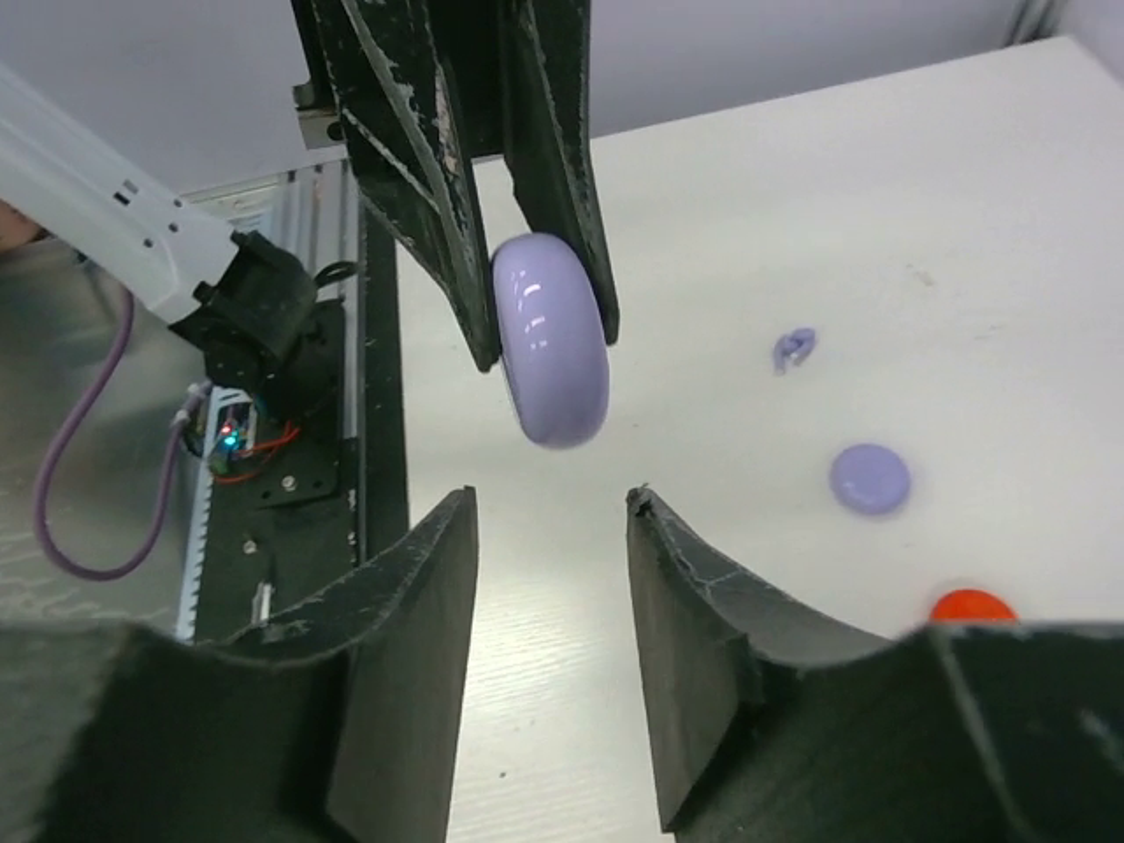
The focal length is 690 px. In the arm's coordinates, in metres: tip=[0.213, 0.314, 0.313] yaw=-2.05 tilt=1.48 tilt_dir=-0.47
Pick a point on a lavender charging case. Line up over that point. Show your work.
Lavender charging case: pixel (552, 343)
Spot straight below the gripper: (613, 736)
Offset right in the image ≈ 0.003 m
Offset up in the image ≈ 0.020 m
Image right, in the arm's axes = (cos(yaw), sin(yaw)) = (cos(-2.05), sin(-2.05)) = (-0.461, -0.887)
Image up, in the arm's axes = (-sin(yaw), cos(yaw)) = (0.887, -0.461)
Move = offset right × image right + offset up × image up = 0.003 × (-0.461, -0.887) + 0.020 × (0.887, -0.461) = (0.016, -0.012) m
Goal = tip + move = (0.213, 0.314) + (0.016, -0.012) = (0.229, 0.302) m
Length of the move = √(0.016² + (-0.012)²) = 0.02000 m
Lined up already (within 0.02 m)? 0.02000 ≥ 0.02, so no
